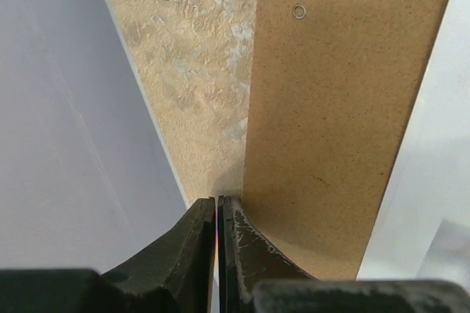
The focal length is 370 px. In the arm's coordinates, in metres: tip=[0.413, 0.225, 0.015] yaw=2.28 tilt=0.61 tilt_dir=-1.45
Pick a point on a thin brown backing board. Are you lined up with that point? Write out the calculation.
Thin brown backing board: pixel (340, 61)
Where the gripper would land if lowered vertically: (224, 199)
Error right in the image ≈ 0.041 m
Error up in the image ≈ 0.065 m
Image right, in the arm's axes = (cos(yaw), sin(yaw)) = (cos(2.28), sin(2.28)) = (-0.651, 0.759)
Image up, in the arm's axes = (-sin(yaw), cos(yaw)) = (-0.759, -0.651)
Move = error right * image right + error up * image up = 0.041 * (-0.651, 0.759) + 0.065 * (-0.759, -0.651) = (-0.076, -0.011) m
New position = tip + move = (0.413, 0.225) + (-0.076, -0.011) = (0.337, 0.214) m
Length of the move = sqrt((-0.076)^2 + (-0.011)^2) = 0.077 m
Lined up (within 0.02 m)? 0.077 >= 0.02, so no
